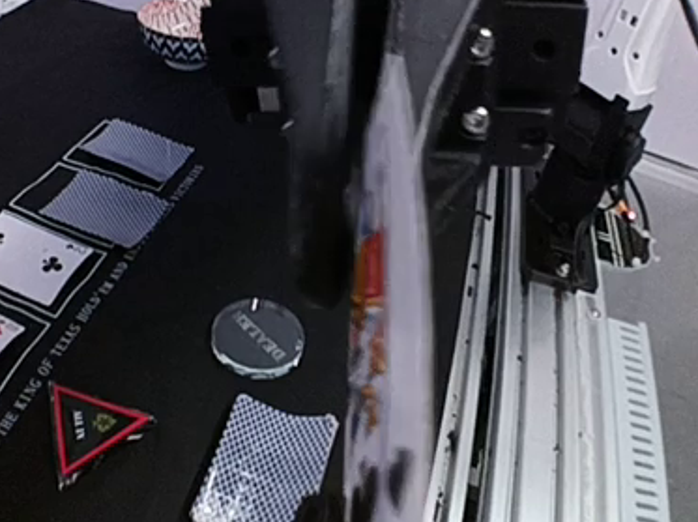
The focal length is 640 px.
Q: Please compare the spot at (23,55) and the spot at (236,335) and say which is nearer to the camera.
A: the spot at (236,335)
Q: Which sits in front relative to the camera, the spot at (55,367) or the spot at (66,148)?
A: the spot at (55,367)
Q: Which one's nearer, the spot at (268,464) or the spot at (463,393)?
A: the spot at (268,464)
